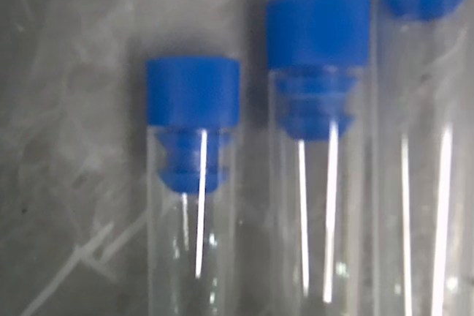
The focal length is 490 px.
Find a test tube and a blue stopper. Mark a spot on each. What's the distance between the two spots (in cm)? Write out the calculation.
Test tube: at (195, 87), depth: about 8.0 cm
Blue stopper: at (317, 23), depth: about 7.5 cm
Gap across the image: about 2.0 cm
Depth gap = 8.0 - 7.5 = 0.5 cm
Distance = sqrt(gap across the image^2 + depth gap^2) = sqrt(2.0^2 + 0.5^2) = 2.1 cm
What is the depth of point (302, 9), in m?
0.075
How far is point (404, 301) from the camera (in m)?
0.086
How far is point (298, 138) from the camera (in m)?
0.085
